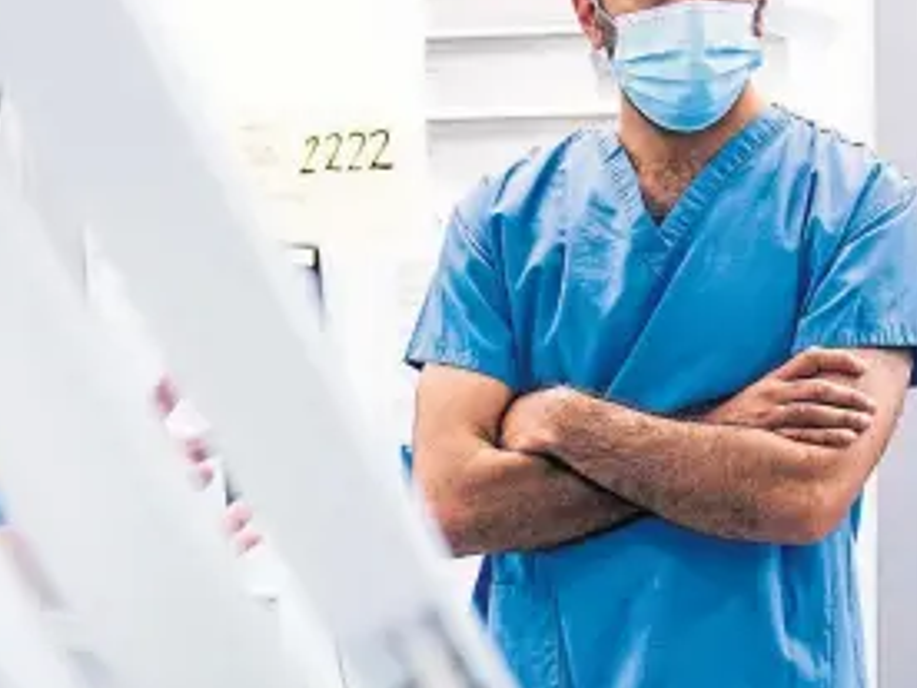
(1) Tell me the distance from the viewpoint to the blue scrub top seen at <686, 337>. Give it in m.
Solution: 2.29 m
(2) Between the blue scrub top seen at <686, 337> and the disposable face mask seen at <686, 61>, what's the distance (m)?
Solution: 0.26 m
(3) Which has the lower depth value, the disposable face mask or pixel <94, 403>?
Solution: Pixel <94, 403>
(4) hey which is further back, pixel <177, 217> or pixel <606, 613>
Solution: Pixel <606, 613>
